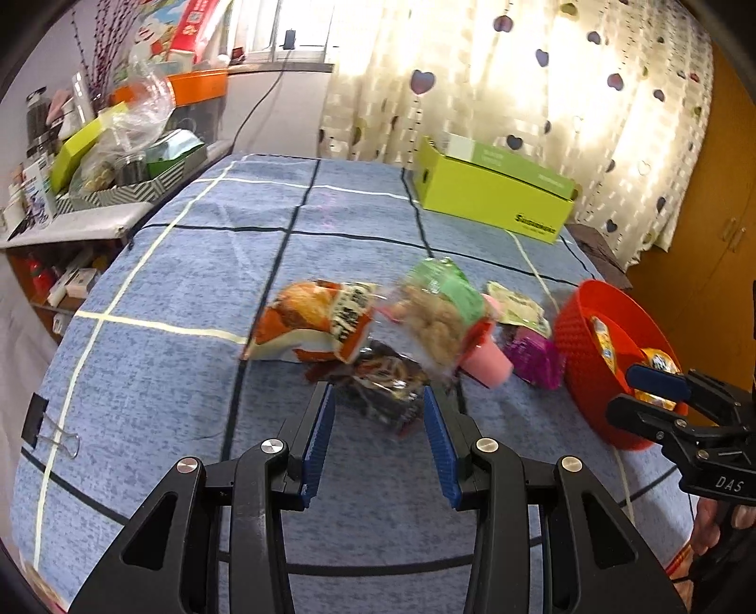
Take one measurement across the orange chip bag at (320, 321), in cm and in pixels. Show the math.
Real span ≈ 7.3 cm
Opposite edges: (260, 318), (368, 324)
Span in the image = √((368 - 260)² + (324 - 318)²) = 108 px
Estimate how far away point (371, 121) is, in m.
0.556
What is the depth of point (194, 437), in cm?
15.0
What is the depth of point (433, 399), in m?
0.105
